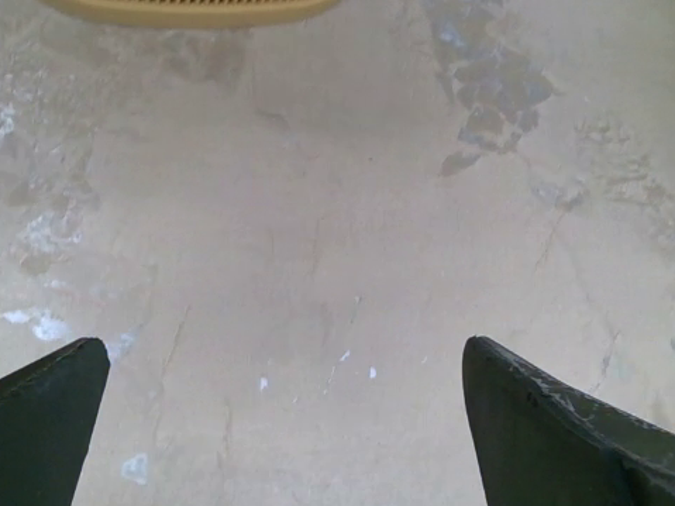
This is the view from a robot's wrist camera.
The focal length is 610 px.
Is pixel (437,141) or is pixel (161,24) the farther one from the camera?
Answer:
pixel (437,141)
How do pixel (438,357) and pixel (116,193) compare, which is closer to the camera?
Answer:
pixel (116,193)
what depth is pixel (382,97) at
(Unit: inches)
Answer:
15.8
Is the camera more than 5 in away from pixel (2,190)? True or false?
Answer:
True.
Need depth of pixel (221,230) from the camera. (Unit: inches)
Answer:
14.2
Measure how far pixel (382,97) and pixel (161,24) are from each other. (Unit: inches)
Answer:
5.7
